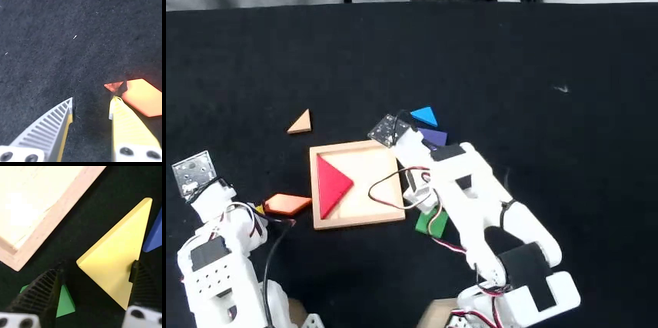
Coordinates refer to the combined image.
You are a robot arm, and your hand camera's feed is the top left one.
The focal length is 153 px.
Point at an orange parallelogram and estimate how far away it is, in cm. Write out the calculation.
Position in the image: (147, 97)
Edges: (142, 113), (159, 90)
Apparent size = √((159 − 142)² + (113 − 90)²) = 29 px
True size ≈ 2.6 cm
Distance = focal length × true size / apparent size = 153 × 2.6 / 29 = 13.7 cm
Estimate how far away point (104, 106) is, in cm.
14.2
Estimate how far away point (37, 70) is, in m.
0.143
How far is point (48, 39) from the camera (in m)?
0.144
